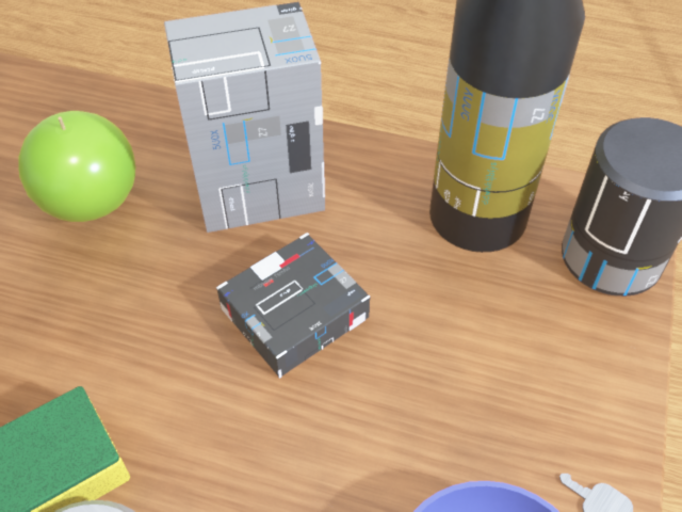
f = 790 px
From where the picture was taken, the can located at (628, 208) is about 0.497 m away.
The distance from the camera to the box located at (250, 113) is 0.523 m.
In this image, the depth of the spot at (241, 74) is roughly 0.496 m.
From the viewpoint of this photo, the spot at (294, 317) is 0.525 m away.
From where the picture was taken, the spot at (666, 317) is about 0.557 m away.
The distance from the camera to the spot at (508, 501) comes out to 0.446 m.
